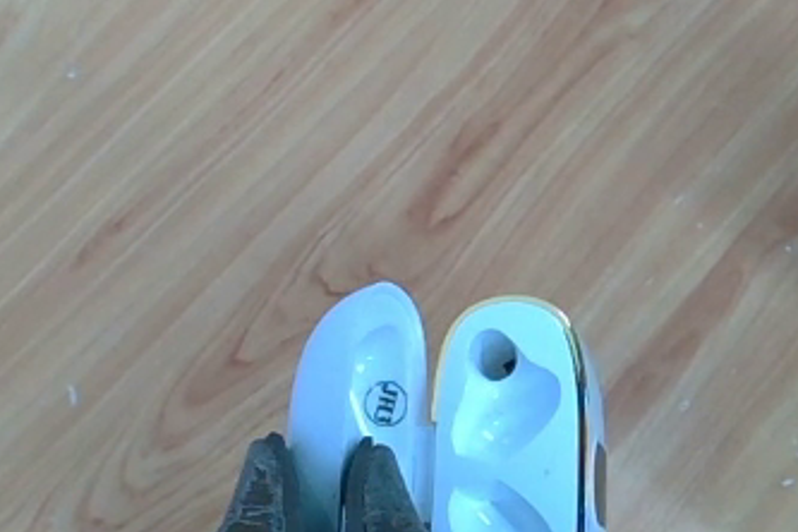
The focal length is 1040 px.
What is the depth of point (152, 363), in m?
0.358
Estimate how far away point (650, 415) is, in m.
0.345
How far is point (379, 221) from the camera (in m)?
0.370
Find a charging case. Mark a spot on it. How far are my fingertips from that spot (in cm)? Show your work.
Where the fingertips would meet: pixel (330, 467), depth: about 14.9 cm
Charging case: pixel (494, 437), depth: about 15.2 cm
Forward = object depth - fingertip depth = 15.2 - 14.9 = 0.3 cm
Right of the fingertips: about 2.4 cm
Down from the fingertips: about -0.4 cm
Straight-line distance = sqrt(forward^2 + right^2 + down^2) = sqrt(0.3^2 + 2.4^2 + (-0.4)^2) = 2.5 cm
